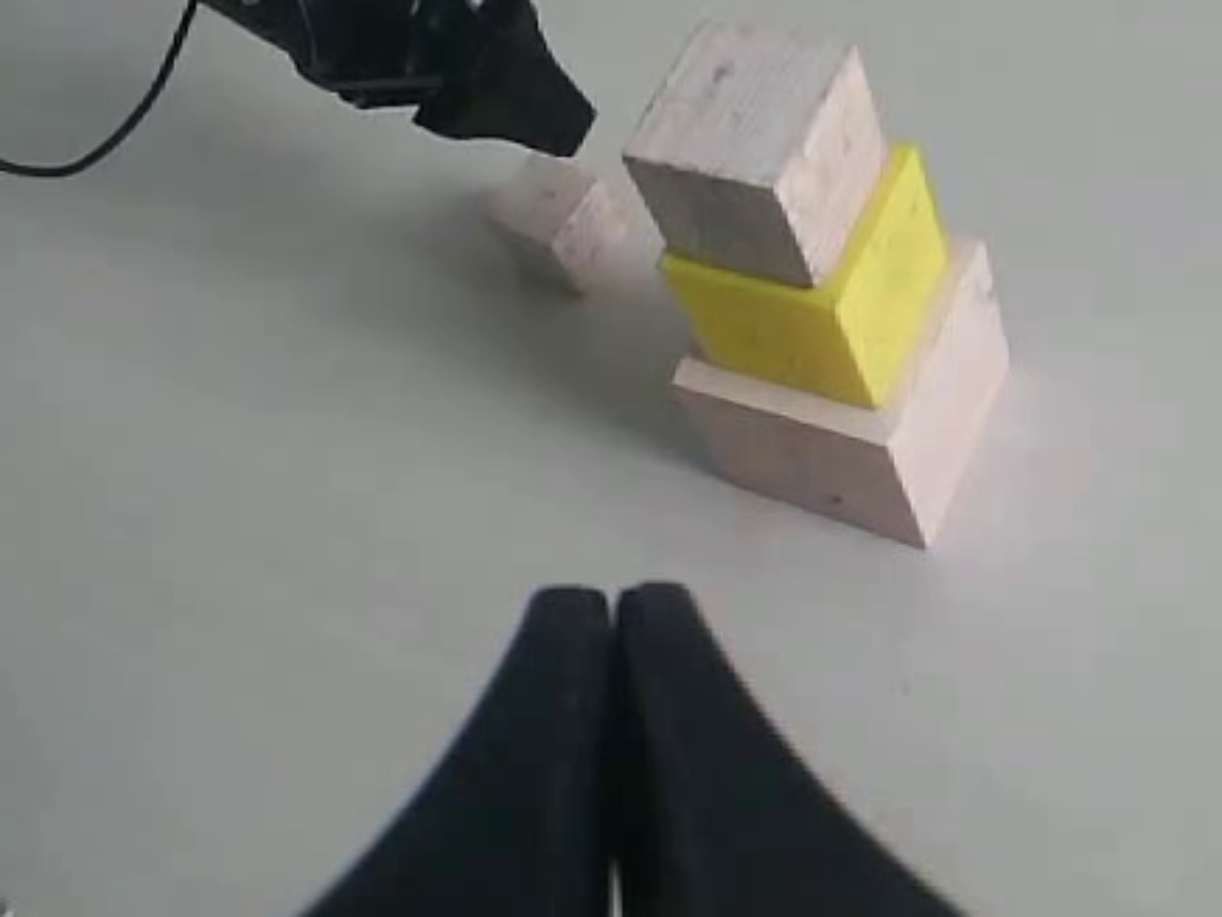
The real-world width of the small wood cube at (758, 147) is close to 7.1 cm.
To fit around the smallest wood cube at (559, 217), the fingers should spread 5.2 cm.
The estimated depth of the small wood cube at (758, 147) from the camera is 35.9 cm.
